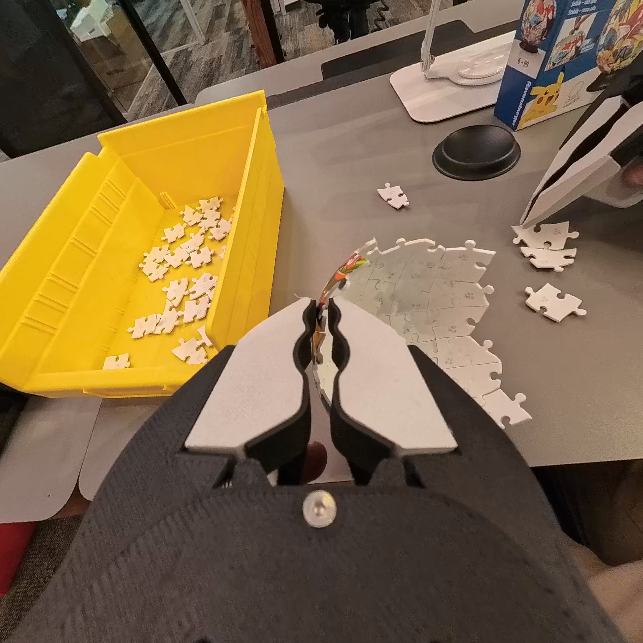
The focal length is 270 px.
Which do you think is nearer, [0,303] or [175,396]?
[175,396]

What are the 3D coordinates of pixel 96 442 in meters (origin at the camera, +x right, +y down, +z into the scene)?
(-0.208, 0.112, 0.249)

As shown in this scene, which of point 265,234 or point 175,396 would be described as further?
point 265,234

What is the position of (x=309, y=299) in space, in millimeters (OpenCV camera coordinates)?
(-5, -10, 122)

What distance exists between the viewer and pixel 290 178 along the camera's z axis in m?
0.371

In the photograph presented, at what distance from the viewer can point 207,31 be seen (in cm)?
314.9

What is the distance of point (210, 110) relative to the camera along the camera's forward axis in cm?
29.3

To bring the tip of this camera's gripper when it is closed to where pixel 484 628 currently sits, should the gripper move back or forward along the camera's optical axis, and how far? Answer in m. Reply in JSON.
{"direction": "back", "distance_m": 0.106}

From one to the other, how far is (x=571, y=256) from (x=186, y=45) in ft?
14.980

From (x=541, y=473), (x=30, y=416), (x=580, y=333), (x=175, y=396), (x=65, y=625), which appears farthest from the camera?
(x=30, y=416)

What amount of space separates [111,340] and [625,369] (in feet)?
1.494

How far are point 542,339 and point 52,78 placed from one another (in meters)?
1.258

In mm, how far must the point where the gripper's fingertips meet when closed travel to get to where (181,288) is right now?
234

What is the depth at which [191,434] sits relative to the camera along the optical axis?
6.6cm

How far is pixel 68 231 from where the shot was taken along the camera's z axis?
0.897ft

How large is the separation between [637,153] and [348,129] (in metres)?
0.323

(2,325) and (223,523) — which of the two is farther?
(2,325)

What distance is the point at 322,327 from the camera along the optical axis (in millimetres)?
136

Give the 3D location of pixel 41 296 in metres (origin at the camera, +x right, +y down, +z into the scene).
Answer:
(-0.255, -0.023, 0.245)

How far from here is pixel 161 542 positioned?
45mm

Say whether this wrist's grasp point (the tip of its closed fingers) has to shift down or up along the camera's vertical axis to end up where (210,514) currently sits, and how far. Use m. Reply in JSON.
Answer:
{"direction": "down", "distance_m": 0.045}

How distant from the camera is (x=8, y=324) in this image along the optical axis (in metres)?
0.223

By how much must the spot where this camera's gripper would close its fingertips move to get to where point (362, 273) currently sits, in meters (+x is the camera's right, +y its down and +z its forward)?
(0.025, -0.019, 0.023)

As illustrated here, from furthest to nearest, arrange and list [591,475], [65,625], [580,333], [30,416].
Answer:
[30,416] > [591,475] > [580,333] > [65,625]

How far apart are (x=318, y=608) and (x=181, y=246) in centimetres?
37.8

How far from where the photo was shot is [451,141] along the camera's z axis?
31.4 cm

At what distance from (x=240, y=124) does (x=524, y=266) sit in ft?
1.071
